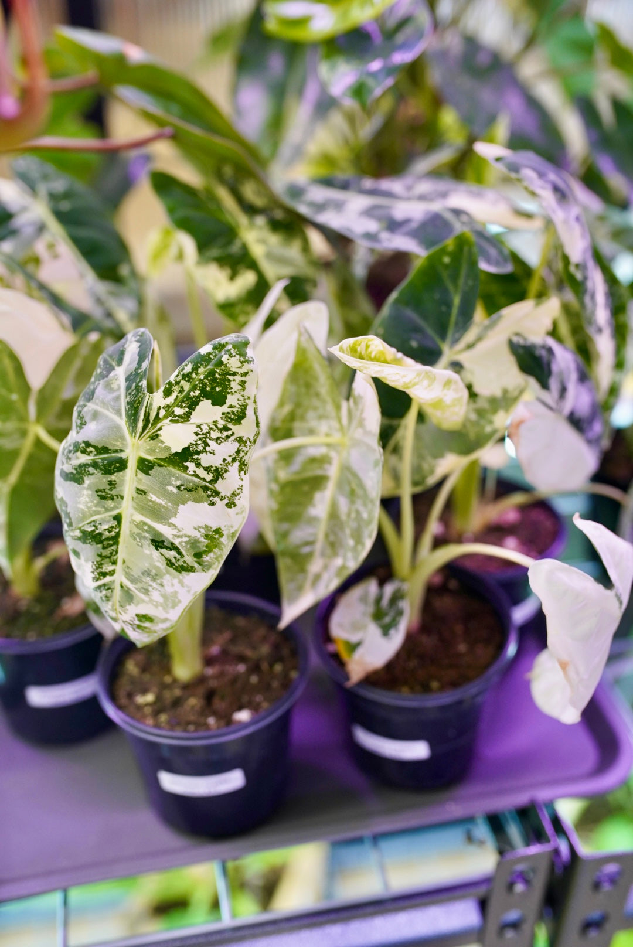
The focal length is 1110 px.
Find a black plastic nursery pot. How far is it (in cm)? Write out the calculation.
Location: (213, 756)
Edge pixels: (198, 834), (242, 596)
Span in pixels = √((242 − 198)² + (834 − 596)²) = 242 px
Actual span ≈ 12.0 cm
Distance from the camera = focal length × actual span ÷ span in pixels = 1110 × 12.0 ÷ 242 = 55.0 cm
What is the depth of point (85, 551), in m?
0.435
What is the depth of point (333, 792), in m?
0.599
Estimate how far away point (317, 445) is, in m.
0.527
